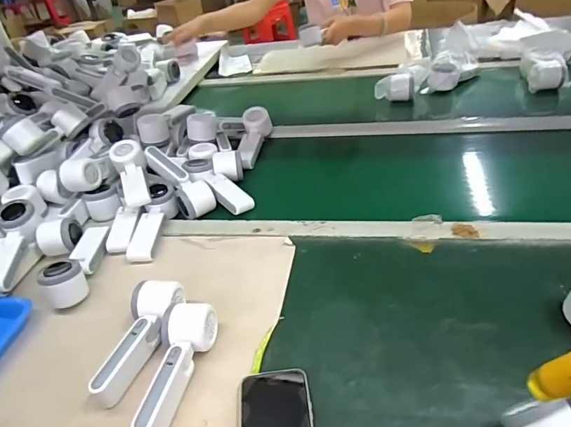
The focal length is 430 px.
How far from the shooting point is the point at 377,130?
1005mm

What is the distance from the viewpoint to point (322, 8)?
1.537 metres

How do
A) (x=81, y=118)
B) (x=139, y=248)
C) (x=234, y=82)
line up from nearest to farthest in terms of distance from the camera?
1. (x=139, y=248)
2. (x=81, y=118)
3. (x=234, y=82)

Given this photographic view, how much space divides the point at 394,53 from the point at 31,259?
115.8 centimetres

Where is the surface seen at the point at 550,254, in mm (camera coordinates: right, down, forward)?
(360, 57, 573)

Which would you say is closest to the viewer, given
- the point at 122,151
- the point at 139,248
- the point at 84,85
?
the point at 139,248

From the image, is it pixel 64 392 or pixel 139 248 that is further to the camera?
pixel 139 248

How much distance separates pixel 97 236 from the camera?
0.720 metres

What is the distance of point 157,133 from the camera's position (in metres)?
0.903

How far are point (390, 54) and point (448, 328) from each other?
1.072 metres

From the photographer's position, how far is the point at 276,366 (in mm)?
504

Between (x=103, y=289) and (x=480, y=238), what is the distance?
568mm

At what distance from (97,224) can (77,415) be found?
401mm

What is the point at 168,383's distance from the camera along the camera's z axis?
458 mm

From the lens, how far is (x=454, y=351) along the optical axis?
1.590 feet

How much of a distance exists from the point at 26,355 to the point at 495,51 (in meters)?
1.260

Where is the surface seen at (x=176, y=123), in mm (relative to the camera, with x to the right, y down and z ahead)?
(-239, -198, 953)

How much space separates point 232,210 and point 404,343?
0.371 meters

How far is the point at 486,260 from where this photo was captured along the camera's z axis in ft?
1.911

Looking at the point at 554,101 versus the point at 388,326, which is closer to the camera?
the point at 388,326

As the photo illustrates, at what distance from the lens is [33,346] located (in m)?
0.547

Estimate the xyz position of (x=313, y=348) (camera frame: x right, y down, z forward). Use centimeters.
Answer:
(3.5, 16.8, 52.2)

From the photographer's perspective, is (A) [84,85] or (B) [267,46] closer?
(A) [84,85]
